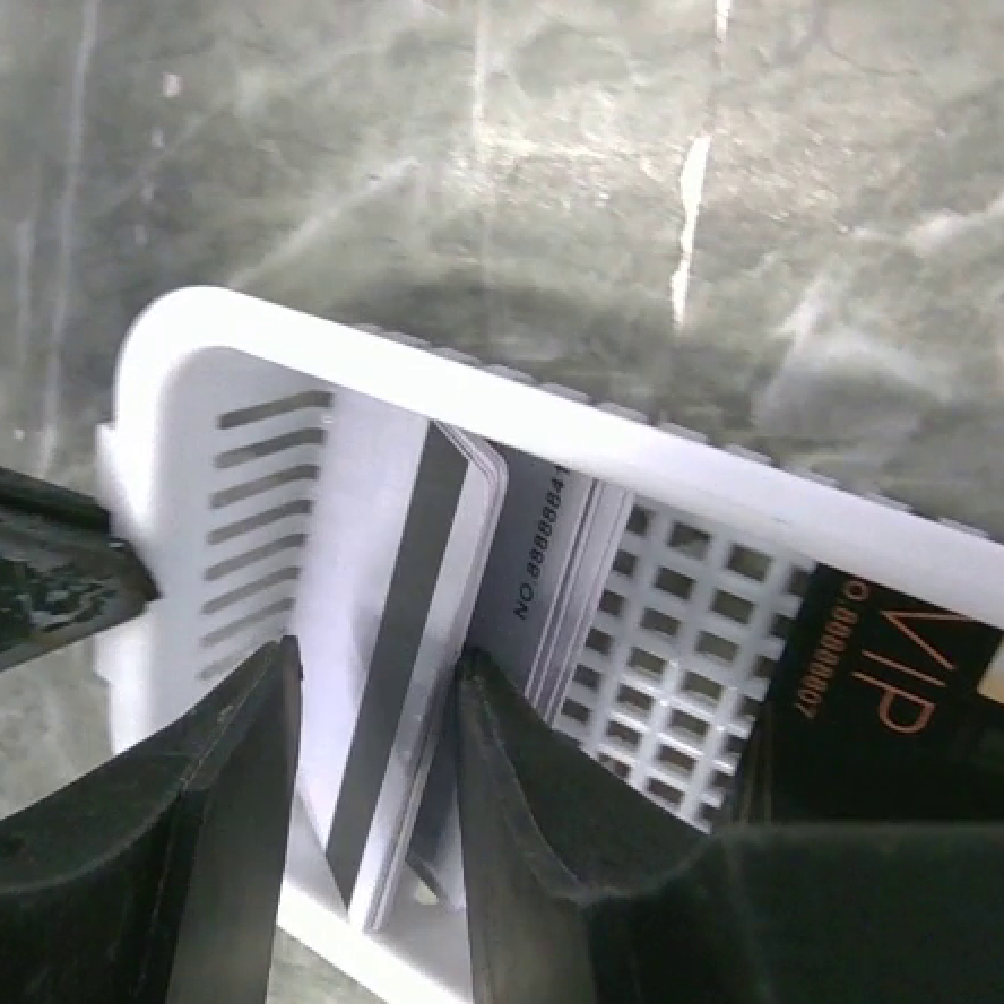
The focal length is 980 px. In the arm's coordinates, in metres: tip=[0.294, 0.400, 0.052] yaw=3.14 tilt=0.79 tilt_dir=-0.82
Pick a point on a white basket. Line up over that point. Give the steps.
White basket: pixel (234, 367)
Going straight down, the gripper lands at: (395, 646)
Error right in the image ≈ -0.026 m
Error up in the image ≈ 0.042 m
Image right, in the arm's axes = (cos(yaw), sin(yaw)) = (cos(3.14), sin(3.14)) = (-1.000, 0.002)
Image up, in the arm's axes = (-sin(yaw), cos(yaw)) = (-0.002, -1.000)
Move = error right × image right + error up × image up = -0.026 × (-1.000, 0.002) + 0.042 × (-0.002, -1.000) = (0.026, -0.042) m
New position = tip + move = (0.294, 0.400) + (0.026, -0.042) = (0.320, 0.358) m
Length of the move = √(0.026² + (-0.042)²) = 0.049 m
Lined up to begin with (within 0.02 m)? 0.049 ≥ 0.02, so no
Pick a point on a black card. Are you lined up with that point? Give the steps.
Black card: pixel (932, 722)
Going straight down, the gripper lands at: (395, 646)
Error right in the image ≈ 0.074 m
Error up in the image ≈ 0.004 m
Image right, in the arm's axes = (cos(yaw), sin(yaw)) = (cos(3.14), sin(3.14)) = (-1.000, 0.002)
Image up, in the arm's axes = (-sin(yaw), cos(yaw)) = (-0.002, -1.000)
Move = error right × image right + error up × image up = 0.074 × (-1.000, 0.002) + 0.004 × (-0.002, -1.000) = (-0.074, -0.004) m
New position = tip + move = (0.294, 0.400) + (-0.074, -0.004) = (0.220, 0.396) m
Length of the move = √((-0.074)² + (-0.004)²) = 0.074 m
Lined up (within 0.02 m)? 0.074 ≥ 0.02, so no
